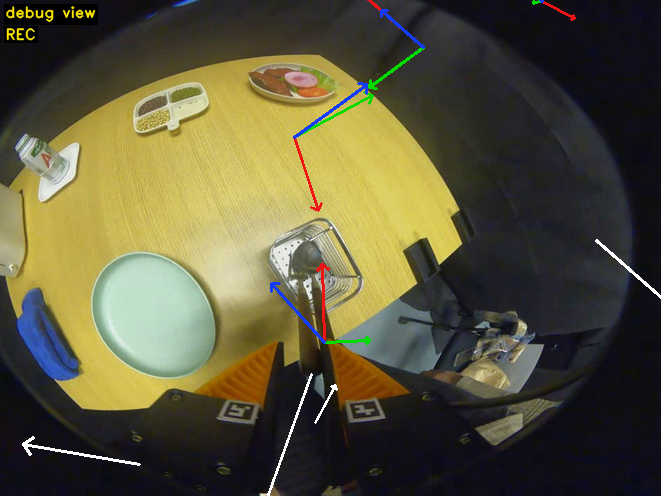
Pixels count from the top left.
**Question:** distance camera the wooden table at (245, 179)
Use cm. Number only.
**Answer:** 32.0

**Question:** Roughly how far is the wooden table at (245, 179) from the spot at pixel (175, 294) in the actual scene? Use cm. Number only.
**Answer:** 22.7

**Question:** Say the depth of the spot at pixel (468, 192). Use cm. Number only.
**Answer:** 46.3

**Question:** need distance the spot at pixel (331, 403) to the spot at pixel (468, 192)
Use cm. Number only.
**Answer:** 57.7

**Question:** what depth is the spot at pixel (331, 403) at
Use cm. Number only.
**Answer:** 7.2

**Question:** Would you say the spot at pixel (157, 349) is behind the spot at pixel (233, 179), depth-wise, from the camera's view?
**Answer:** no

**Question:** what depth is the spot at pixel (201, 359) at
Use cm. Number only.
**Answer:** 22.4

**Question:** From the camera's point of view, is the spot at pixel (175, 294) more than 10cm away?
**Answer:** yes

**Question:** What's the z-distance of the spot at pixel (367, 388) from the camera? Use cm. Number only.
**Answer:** 8.0

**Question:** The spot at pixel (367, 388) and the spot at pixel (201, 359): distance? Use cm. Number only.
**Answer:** 25.7

